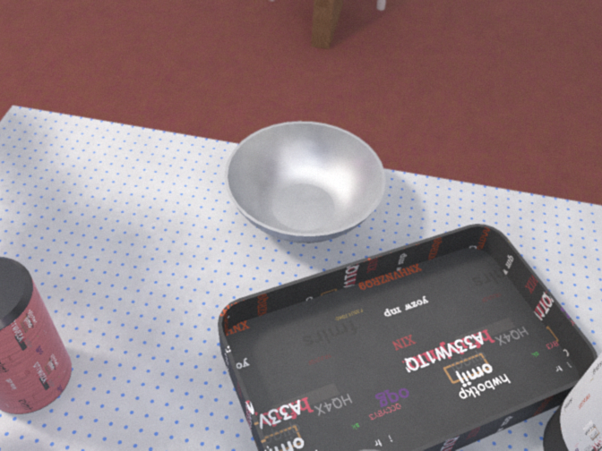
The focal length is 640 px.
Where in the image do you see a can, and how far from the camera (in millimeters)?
(2,333), 419 millimeters

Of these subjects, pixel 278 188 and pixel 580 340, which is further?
pixel 278 188

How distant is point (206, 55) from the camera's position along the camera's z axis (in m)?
2.022

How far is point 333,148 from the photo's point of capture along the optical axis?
0.667 m

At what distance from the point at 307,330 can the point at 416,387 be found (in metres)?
0.102

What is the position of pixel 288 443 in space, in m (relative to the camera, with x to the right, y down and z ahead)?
(-0.009, 0.166, 0.492)

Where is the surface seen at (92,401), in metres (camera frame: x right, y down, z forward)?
(-0.165, 0.139, 0.511)

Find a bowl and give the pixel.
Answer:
[305,181]

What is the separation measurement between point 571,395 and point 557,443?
3.9 cm

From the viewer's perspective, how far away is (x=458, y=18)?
221.5 centimetres

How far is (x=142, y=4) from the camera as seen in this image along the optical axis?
219.7 cm

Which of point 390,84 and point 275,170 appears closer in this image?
point 275,170

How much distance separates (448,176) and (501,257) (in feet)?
3.732

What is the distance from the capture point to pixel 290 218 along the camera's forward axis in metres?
0.638

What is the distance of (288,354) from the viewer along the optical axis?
0.541 meters

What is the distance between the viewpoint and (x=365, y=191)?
0.639m

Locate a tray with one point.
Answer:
(403, 349)

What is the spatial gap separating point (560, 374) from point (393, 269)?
0.546ft

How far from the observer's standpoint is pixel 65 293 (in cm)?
57.6

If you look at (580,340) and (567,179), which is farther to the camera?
(567,179)
